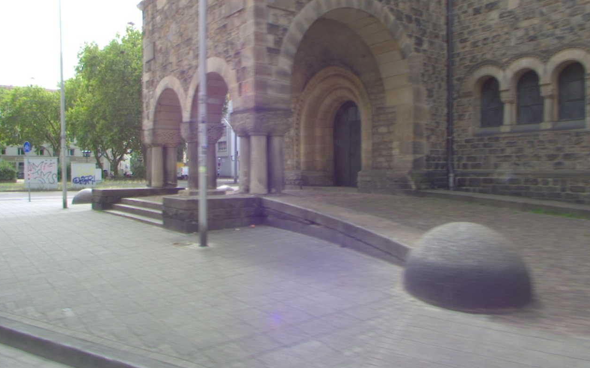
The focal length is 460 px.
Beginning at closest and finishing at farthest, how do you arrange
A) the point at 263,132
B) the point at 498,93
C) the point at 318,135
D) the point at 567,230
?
the point at 567,230 → the point at 263,132 → the point at 498,93 → the point at 318,135

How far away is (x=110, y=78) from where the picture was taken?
2132 inches

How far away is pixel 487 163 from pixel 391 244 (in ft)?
27.2

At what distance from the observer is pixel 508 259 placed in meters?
4.67

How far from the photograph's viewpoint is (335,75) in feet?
52.0

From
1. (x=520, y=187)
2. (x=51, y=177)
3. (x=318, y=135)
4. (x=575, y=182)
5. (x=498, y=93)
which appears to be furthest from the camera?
(x=51, y=177)

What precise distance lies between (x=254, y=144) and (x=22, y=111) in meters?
80.0

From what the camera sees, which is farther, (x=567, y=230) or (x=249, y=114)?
(x=249, y=114)

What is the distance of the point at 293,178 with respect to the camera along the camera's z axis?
17.5m

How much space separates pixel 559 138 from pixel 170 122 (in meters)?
11.1

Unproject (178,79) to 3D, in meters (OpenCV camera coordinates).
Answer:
(-3.44, -2.96, 13.16)

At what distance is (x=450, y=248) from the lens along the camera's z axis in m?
4.82

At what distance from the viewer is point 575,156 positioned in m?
11.8

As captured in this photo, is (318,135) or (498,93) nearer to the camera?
(498,93)

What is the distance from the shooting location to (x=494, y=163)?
43.9ft

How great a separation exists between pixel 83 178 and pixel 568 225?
29470 mm

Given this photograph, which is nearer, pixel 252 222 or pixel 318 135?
pixel 252 222

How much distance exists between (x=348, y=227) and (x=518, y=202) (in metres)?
5.44

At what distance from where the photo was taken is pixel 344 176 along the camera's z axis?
668 inches

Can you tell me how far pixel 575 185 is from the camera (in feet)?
38.4

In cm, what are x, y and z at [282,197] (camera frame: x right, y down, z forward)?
(-28, 30, 1001)

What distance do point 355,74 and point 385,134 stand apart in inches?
87.1

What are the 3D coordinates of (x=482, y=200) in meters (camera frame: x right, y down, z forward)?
(4.56, 0.38, 11.71)
